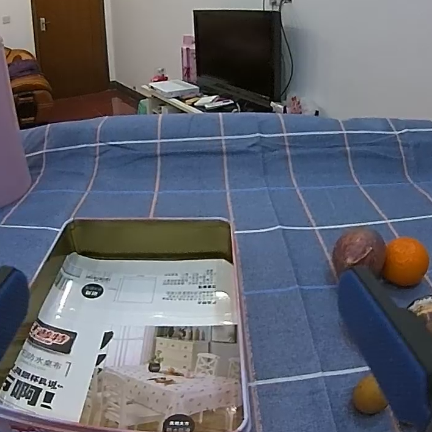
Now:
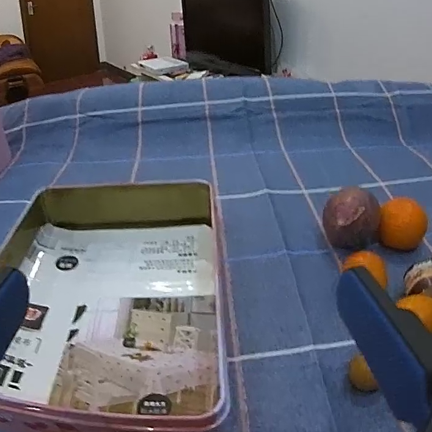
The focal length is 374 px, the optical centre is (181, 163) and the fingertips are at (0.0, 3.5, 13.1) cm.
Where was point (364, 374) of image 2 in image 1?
[368, 396]
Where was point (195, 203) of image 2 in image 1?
[214, 238]
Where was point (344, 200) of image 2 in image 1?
[353, 240]
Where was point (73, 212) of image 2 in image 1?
[98, 242]
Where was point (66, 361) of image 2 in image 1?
[95, 384]
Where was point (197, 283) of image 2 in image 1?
[216, 314]
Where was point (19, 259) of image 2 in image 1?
[47, 286]
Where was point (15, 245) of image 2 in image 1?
[44, 274]
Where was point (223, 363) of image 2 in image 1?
[245, 386]
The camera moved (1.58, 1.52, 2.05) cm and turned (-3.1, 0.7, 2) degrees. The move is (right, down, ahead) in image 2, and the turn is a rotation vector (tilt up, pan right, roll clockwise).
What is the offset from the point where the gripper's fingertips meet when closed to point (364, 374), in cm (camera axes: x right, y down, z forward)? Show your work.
Match in image 1: (368, 396)
Lens distortion: too large to triangulate
Estimated depth ~ 15.8 cm
Right of the camera ~ 9.7 cm
Down from the camera ~ 11.2 cm
From the fingertips = (right, down, depth) - fingertips = (9.7, 11.2, 15.8) - (0.0, 3.5, 13.1) = (9.7, 7.7, 2.7) cm
Between the fingers? no
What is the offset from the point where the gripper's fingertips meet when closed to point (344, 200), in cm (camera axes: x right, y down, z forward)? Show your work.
Match in image 1: (353, 240)
Lens distortion: too large to triangulate
Estimated depth ~ 26.7 cm
Right of the camera ~ 12.5 cm
Down from the camera ~ 2.9 cm
From the fingertips = (right, down, depth) - fingertips = (12.5, 2.9, 26.7) - (0.0, 3.5, 13.1) = (12.5, -0.6, 13.6) cm
Between the fingers? no
